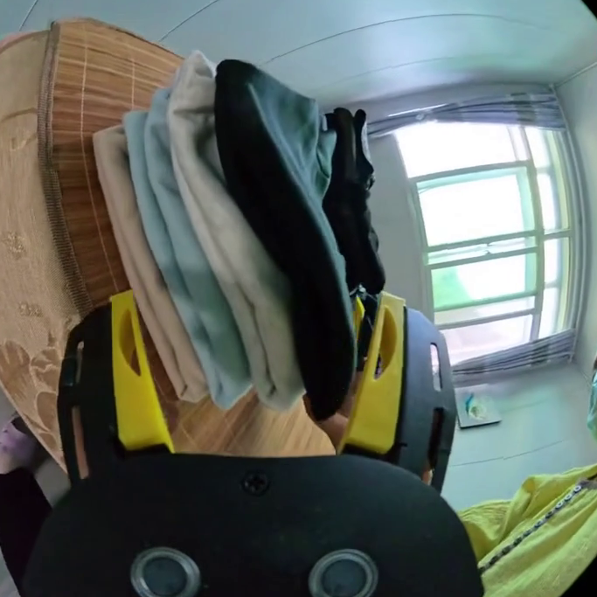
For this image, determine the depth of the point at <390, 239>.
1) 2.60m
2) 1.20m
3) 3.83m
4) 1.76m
1
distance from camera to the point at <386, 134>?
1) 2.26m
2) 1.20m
1
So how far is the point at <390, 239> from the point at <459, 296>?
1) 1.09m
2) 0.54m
1
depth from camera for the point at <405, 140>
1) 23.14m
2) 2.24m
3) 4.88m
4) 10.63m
2
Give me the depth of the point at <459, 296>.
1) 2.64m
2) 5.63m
1
